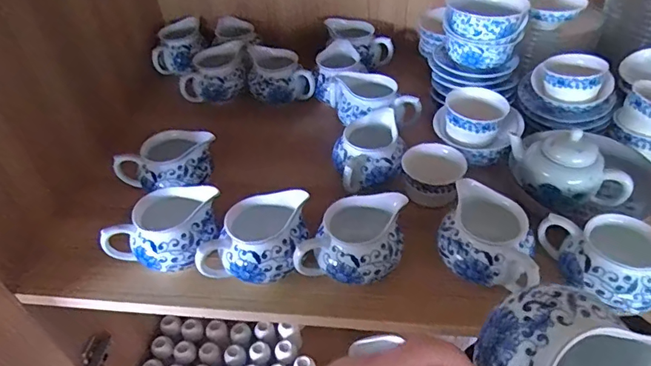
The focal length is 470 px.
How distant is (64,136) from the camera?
63.8 centimetres

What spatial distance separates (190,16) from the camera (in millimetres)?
748

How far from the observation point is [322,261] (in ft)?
1.342

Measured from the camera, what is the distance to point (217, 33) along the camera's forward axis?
2.323ft

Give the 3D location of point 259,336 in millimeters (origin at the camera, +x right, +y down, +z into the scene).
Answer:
(-107, 246, 757)

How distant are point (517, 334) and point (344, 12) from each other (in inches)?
22.86

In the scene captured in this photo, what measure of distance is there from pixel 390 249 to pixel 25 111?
462 mm

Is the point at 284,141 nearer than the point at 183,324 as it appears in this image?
Yes

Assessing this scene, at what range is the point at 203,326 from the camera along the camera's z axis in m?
0.759

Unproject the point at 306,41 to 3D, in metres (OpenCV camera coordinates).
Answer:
(-0.030, -0.220, 0.732)

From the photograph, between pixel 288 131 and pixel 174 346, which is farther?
pixel 174 346

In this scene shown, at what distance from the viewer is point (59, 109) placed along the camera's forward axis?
604 mm

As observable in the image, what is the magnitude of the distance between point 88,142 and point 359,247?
48.1cm

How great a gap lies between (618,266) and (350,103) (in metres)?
0.326

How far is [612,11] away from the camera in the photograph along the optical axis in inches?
24.04

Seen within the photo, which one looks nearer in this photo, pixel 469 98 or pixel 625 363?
pixel 625 363

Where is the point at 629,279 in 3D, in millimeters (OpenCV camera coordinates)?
(234, 74, 362)

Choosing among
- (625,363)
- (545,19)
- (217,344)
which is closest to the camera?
(625,363)

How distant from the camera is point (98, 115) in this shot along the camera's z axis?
67.0cm

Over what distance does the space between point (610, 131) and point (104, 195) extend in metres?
0.696

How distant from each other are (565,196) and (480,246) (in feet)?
0.359

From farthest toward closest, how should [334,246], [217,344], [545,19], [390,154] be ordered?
[217,344], [545,19], [390,154], [334,246]

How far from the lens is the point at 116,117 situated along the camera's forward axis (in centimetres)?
70.2
